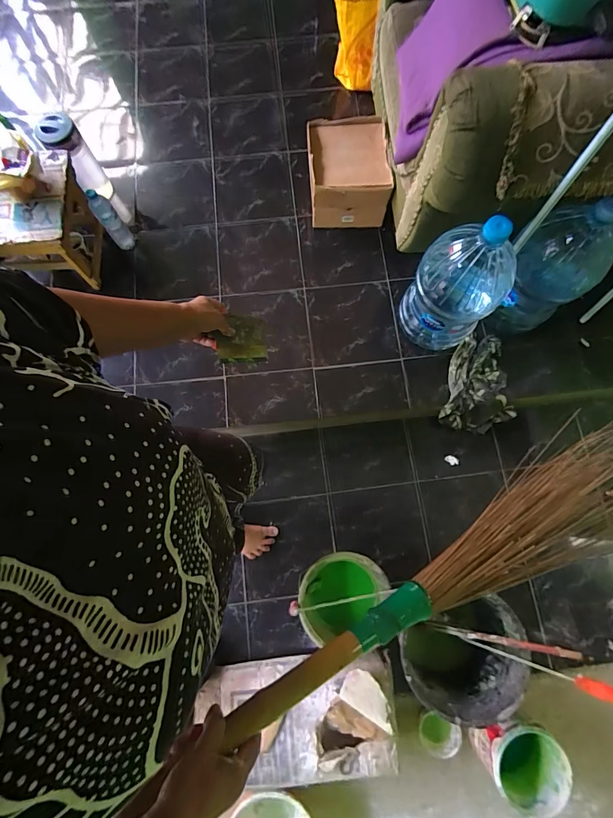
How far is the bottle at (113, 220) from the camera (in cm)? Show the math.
Edge pixels: (87, 189), (131, 249)
Physical size ≈ 25.7 cm
Apparent size = √((131 - 87)² + (249 - 189)²) = 74 px
Focal length ≈ 360 px
Depth = focal length · physical size / apparent size = 360 · 25.7 / 74 = 125.0 cm
